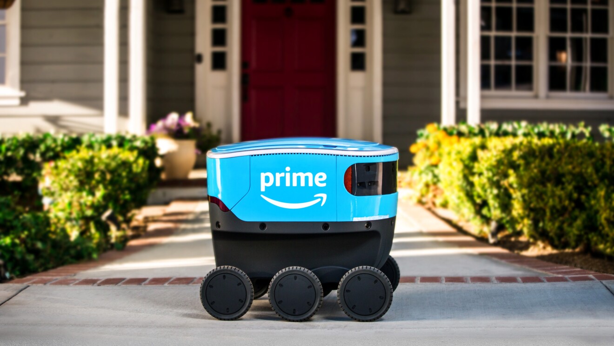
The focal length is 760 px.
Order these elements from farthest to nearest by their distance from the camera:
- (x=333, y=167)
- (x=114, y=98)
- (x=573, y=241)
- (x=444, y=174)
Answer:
(x=114, y=98) > (x=444, y=174) > (x=573, y=241) > (x=333, y=167)

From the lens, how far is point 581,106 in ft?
34.4

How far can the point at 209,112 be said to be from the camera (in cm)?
1049

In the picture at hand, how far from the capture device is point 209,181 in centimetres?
374

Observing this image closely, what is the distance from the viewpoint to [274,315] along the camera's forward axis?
3.95m

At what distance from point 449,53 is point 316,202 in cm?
578

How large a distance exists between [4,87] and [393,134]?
5.31 metres

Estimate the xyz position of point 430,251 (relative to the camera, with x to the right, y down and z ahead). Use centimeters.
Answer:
(96, 61, 595)

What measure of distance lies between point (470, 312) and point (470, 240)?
2.50 metres

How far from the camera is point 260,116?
35.0ft

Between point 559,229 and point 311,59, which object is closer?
point 559,229

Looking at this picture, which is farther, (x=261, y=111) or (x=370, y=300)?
(x=261, y=111)

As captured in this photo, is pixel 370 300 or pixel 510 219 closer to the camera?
pixel 370 300

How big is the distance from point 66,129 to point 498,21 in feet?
20.2

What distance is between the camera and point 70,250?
5980 mm

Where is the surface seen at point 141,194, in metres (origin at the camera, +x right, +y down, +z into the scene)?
(-1.60, 0.21, 7.36)

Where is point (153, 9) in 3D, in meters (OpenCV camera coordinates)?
(-2.09, -2.23, 10.41)

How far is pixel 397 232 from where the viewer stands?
683 centimetres

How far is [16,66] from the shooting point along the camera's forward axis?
10242mm

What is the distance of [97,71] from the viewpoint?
10258 millimetres

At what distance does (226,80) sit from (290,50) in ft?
3.21

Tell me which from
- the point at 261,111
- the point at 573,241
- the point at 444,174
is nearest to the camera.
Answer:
the point at 573,241

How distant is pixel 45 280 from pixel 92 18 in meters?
6.02
